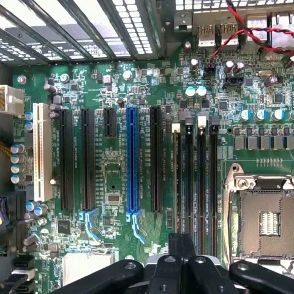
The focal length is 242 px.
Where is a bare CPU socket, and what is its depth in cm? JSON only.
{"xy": [269, 223], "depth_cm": 20.4}
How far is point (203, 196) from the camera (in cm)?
20.6
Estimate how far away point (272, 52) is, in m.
0.190
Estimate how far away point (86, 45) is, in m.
0.186
